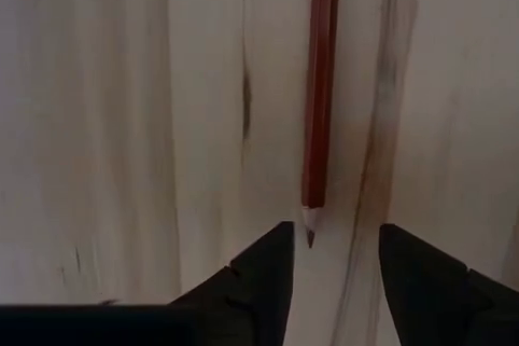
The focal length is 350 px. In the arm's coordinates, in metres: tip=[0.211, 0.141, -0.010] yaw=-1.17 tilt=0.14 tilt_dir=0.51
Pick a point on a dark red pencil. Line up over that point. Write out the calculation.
Dark red pencil: at (320, 102)
Where the gripper would land: (342, 235)
Offset right in the picture ~ -0.007 m
Offset up in the picture ~ 0.042 m
Picture right, in the arm's axes = (cos(yaw), sin(yaw)) = (cos(-1.17), sin(-1.17)) = (0.390, -0.921)
Picture up, in the arm's axes = (-sin(yaw), cos(yaw)) = (0.921, 0.390)
Move = offset right * picture right + offset up * picture up = -0.007 * (0.390, -0.921) + 0.042 * (0.921, 0.390) = (0.036, 0.023) m
Target = tip + move = (0.211, 0.141) + (0.036, 0.023) = (0.247, 0.164) m
Length of the move = sqrt(0.036**2 + 0.023**2) = 0.043 m
Lined up to begin with (within 0.02 m)? 0.043 >= 0.02, so no
